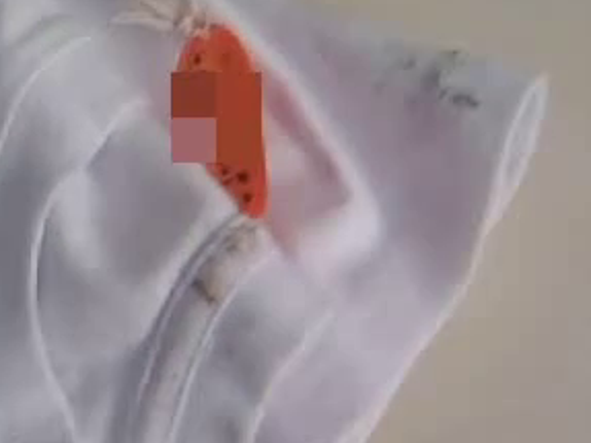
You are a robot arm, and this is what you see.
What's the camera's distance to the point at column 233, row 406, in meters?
0.212 meters
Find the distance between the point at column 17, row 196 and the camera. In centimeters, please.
22.2 centimeters
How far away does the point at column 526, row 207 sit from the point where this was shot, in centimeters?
23.2 centimeters
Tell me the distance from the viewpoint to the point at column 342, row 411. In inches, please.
8.5 inches
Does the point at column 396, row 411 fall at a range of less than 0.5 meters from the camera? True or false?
True
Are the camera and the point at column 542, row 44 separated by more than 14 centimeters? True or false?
True
